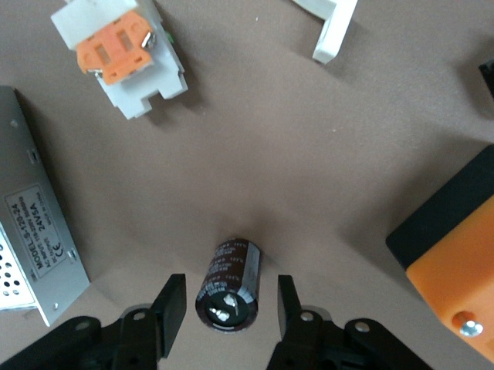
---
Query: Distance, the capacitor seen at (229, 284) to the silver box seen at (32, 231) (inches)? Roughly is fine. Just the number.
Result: 4
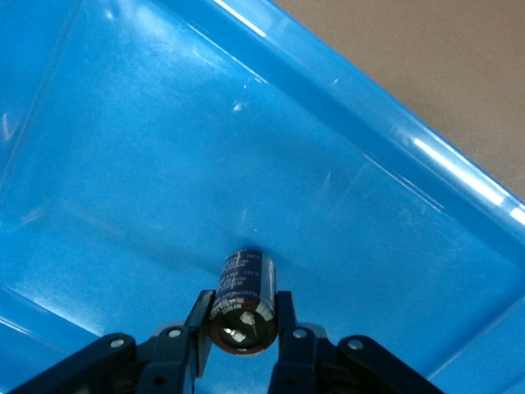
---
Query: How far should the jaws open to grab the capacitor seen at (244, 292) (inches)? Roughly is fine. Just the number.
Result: 1
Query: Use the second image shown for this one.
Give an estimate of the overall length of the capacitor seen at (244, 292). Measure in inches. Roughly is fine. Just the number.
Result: 2
